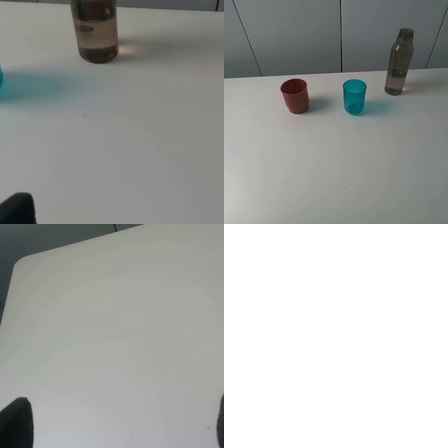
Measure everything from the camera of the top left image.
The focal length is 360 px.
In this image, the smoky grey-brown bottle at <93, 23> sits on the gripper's left.
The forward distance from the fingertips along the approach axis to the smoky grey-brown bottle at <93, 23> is 42.0 centimeters.
